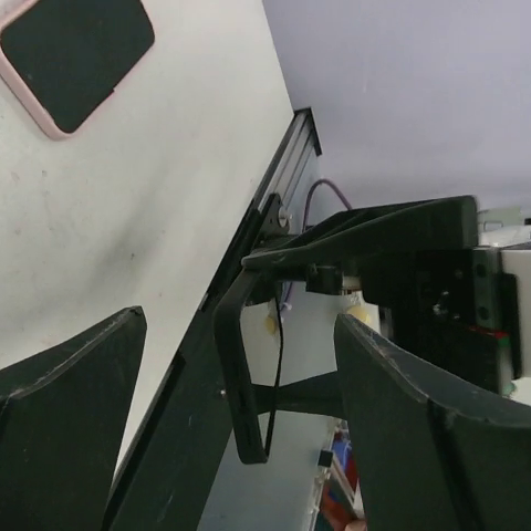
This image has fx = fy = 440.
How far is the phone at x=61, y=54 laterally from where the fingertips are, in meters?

The horizontal offset in the image from the tool tip to the phone at x=61, y=54 is 0.123 m to the left.

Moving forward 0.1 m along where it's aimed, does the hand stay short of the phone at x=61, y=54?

yes

